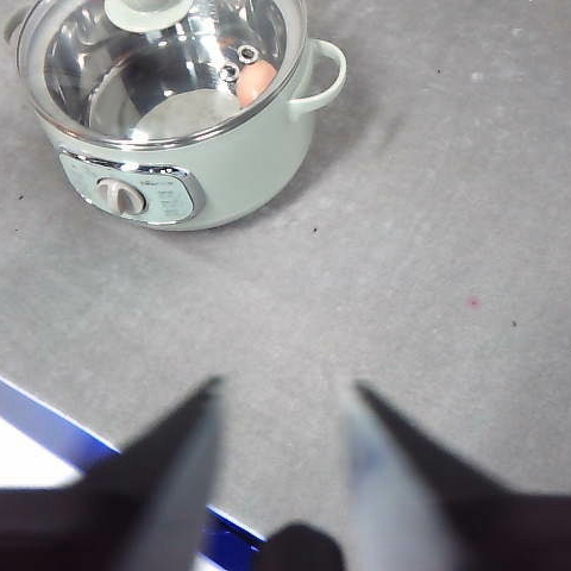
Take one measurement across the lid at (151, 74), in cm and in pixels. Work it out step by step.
True span ≈ 21.7 cm
Edges: (20, 74), (292, 74)
Span in pixels = 292 - 20 = 272 px
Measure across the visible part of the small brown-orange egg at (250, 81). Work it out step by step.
True span ≈ 4.4 cm
Edges: (238, 95), (269, 63)
Span in pixels = √((269 - 238)² + (95 - 63)²) = 45 px
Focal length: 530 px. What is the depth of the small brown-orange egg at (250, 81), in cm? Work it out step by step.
Depth = focal length × true span / span in pixels = 530 × 4.4 / 45 = 51.8 cm
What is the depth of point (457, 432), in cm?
42.5
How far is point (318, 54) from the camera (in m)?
0.45
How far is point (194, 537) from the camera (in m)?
0.10
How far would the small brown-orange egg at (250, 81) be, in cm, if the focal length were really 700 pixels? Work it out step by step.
Depth = focal length × true span / span in pixels = 700 × 4.4 / 45 = 68.4 cm
